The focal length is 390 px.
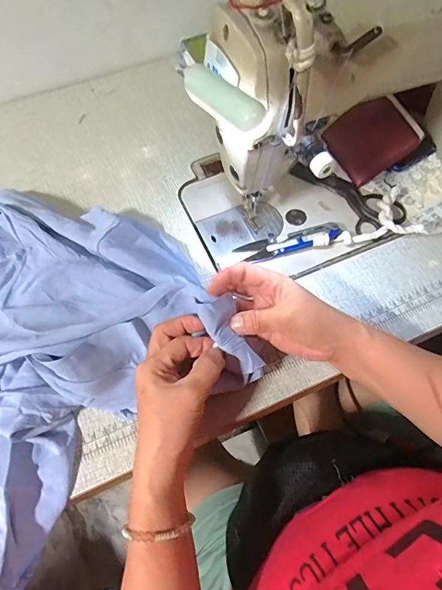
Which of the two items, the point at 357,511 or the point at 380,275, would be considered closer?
the point at 357,511

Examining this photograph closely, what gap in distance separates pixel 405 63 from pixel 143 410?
0.340 metres

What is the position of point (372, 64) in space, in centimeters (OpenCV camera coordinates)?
(11.5, -17.3, 30.5)

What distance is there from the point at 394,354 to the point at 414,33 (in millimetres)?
248

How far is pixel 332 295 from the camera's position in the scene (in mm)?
422

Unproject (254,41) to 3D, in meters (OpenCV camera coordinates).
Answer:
(0.023, -0.169, 0.275)

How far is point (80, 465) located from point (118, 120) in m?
0.444

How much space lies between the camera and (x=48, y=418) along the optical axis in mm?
346

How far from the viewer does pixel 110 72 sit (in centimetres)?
60.8

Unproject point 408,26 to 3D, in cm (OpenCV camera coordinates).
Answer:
(13.7, -19.5, 29.6)

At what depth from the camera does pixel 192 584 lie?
290 millimetres

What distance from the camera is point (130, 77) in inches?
23.57

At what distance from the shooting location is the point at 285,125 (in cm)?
32.3

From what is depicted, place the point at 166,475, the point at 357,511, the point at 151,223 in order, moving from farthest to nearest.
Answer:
the point at 151,223
the point at 357,511
the point at 166,475

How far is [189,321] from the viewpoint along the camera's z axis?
0.352m

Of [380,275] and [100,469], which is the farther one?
[380,275]

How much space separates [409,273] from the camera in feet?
1.415

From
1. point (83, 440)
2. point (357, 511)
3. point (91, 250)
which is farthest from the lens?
point (91, 250)

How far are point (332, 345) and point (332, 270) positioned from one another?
0.127m

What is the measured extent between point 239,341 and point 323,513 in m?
0.175

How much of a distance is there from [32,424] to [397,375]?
1.045ft

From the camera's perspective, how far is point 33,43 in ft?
1.825

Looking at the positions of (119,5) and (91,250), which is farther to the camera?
(119,5)
